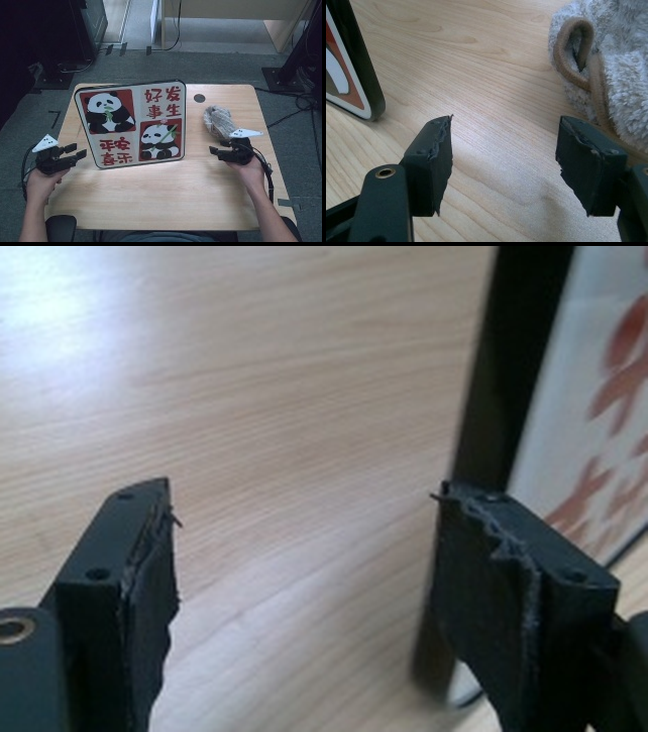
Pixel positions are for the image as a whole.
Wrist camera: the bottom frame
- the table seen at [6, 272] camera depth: 0.25 m
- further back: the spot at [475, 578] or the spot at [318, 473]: the spot at [318, 473]
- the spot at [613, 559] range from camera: 0.23 m
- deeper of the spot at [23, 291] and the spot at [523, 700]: the spot at [23, 291]
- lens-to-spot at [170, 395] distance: 0.23 m
